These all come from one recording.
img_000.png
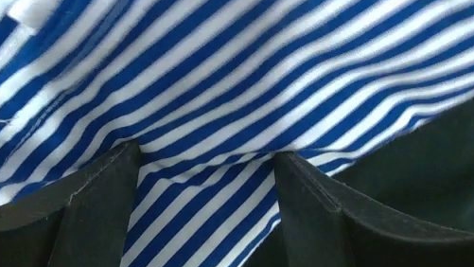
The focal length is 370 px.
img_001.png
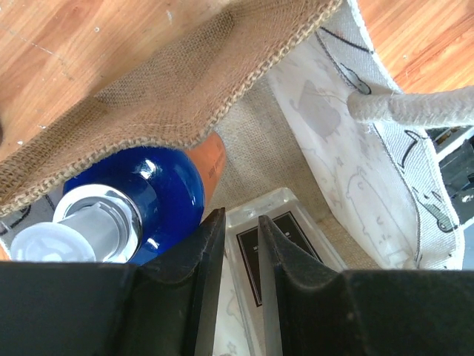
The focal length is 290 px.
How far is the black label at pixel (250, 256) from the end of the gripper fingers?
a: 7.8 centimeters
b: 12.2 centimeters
a
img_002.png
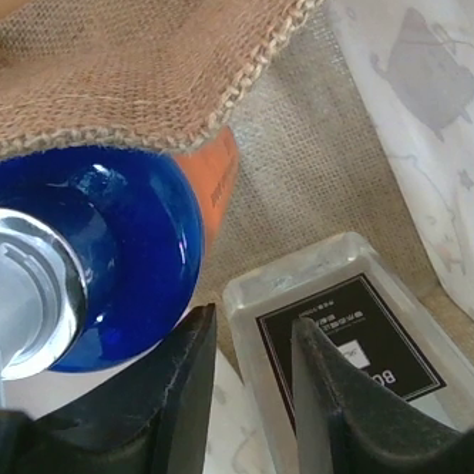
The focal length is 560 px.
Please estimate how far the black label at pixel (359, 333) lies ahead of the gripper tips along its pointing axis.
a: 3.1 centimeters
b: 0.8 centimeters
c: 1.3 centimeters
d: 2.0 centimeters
a
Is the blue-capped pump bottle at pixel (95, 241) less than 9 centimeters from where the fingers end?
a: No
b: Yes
b
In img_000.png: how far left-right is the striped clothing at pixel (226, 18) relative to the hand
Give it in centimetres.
0.7 centimeters right
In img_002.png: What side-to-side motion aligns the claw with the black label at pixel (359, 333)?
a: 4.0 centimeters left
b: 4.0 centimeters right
b
